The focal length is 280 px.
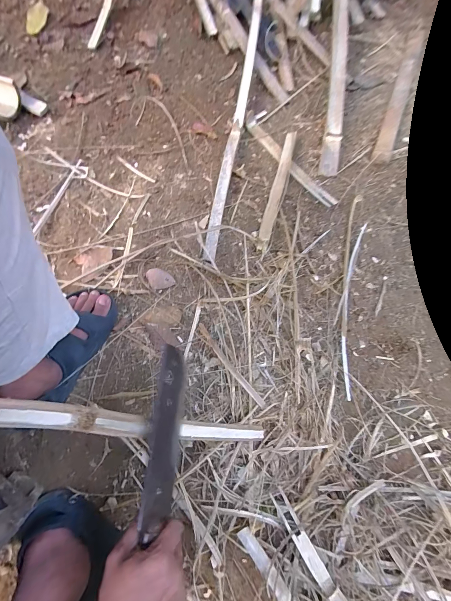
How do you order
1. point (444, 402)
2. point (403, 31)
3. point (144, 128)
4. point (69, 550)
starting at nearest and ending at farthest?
1. point (69, 550)
2. point (444, 402)
3. point (144, 128)
4. point (403, 31)

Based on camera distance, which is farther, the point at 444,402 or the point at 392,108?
the point at 392,108

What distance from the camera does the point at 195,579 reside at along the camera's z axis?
1.525ft

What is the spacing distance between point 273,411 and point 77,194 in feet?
2.137

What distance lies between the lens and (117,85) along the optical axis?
76.4 centimetres

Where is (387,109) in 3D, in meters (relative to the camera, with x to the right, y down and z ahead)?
(0.433, -0.510, 0.737)

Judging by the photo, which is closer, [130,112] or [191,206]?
[191,206]

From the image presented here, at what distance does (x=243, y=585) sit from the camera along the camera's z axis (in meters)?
0.473

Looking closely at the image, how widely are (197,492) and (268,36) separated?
111.8 centimetres

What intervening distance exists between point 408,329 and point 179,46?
0.984 m

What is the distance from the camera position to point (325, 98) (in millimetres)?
742

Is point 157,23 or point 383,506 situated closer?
point 383,506

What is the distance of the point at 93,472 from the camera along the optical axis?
48.9cm

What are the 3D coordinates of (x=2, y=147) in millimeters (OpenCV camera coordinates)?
(-222, -153, 275)

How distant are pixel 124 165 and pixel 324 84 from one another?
58.6 cm

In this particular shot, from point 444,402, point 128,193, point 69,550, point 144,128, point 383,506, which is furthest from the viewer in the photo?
point 144,128

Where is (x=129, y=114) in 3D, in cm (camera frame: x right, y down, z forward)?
(-26.2, -50.7, 75.3)

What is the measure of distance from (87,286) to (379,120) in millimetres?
845

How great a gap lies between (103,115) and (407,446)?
3.429 feet

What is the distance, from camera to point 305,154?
0.691 metres

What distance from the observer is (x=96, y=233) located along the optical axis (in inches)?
24.72

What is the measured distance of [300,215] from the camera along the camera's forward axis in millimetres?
653

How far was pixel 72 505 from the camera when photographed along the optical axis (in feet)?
1.486
